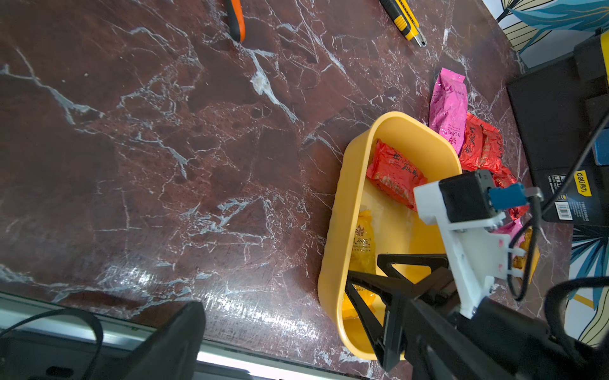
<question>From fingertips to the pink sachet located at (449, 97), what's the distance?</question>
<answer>It measures 38.6 cm.</answer>
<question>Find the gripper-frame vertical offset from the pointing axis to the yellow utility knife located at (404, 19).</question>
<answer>Move 15.9 cm up.</answer>
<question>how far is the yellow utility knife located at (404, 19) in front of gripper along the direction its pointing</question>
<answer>33.9 cm or so.</answer>
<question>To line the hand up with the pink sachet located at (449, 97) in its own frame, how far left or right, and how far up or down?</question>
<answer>Move the gripper 23.3 cm right and 5.8 cm up.</answer>
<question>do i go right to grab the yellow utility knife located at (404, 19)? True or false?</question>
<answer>True.</answer>
